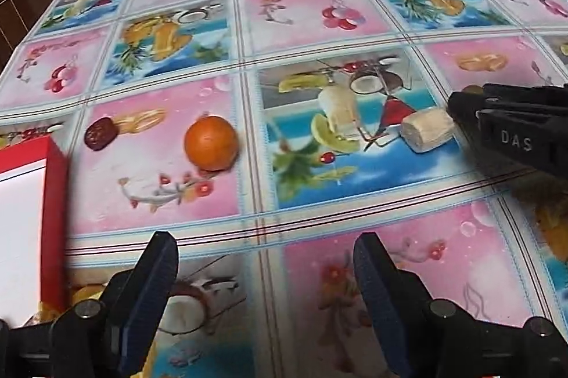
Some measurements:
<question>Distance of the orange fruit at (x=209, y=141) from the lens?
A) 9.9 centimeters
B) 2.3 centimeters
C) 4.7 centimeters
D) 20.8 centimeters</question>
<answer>D</answer>
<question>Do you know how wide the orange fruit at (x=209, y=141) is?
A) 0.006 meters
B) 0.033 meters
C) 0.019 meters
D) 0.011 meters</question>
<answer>B</answer>
